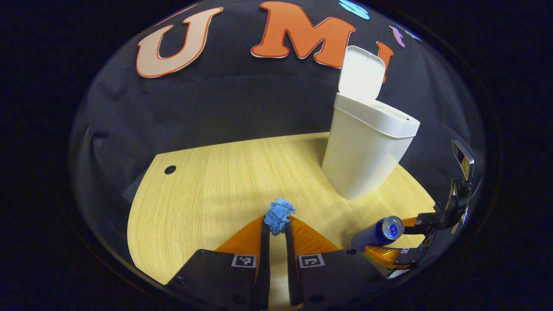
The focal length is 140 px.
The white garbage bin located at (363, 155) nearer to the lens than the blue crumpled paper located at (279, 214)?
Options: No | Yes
No
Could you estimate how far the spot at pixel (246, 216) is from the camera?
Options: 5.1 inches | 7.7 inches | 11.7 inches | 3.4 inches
11.7 inches
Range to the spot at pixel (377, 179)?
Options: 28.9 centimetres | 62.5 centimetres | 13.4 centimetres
28.9 centimetres
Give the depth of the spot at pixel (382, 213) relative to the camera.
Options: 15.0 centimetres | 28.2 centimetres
28.2 centimetres
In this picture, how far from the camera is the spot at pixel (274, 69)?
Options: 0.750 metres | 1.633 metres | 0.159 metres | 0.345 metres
0.345 metres
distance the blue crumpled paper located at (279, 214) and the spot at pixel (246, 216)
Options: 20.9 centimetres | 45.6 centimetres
20.9 centimetres
